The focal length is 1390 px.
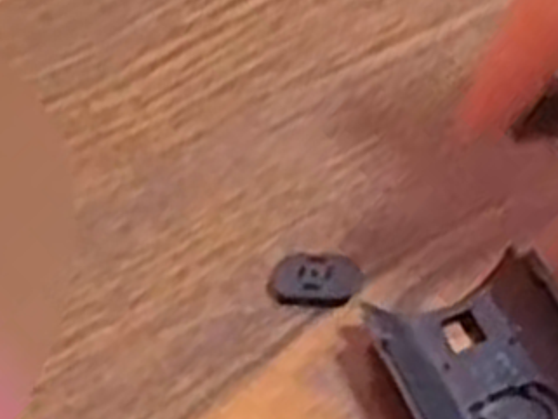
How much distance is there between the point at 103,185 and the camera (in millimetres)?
286

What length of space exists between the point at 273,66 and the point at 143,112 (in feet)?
0.098

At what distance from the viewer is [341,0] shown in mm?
314

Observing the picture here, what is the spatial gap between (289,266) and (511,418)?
53 mm

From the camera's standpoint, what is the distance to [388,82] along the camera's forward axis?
29.8 centimetres

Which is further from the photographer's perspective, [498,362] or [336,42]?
[336,42]

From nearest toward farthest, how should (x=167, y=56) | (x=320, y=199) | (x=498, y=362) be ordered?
(x=498, y=362) → (x=320, y=199) → (x=167, y=56)

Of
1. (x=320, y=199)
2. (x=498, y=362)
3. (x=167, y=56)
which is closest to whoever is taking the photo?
(x=498, y=362)

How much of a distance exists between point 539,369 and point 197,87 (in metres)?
0.103

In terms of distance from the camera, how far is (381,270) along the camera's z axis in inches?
10.42

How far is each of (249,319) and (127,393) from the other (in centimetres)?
2.7

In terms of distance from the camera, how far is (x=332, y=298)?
260 millimetres

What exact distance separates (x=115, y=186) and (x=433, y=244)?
0.216 feet

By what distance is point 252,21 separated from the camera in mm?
314

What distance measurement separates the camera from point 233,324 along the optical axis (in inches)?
10.25

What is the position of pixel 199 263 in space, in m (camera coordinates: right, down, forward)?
(-0.015, 0.010, 0.271)

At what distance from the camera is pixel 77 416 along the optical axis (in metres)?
0.250

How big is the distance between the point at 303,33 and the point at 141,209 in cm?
5.8

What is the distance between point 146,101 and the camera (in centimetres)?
30.1

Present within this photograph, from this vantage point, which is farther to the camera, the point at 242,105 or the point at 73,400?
the point at 242,105

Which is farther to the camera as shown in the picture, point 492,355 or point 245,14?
point 245,14

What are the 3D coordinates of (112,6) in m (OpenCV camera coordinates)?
(-0.038, -0.046, 0.322)

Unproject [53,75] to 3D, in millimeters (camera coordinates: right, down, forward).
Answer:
(-49, -29, 309)
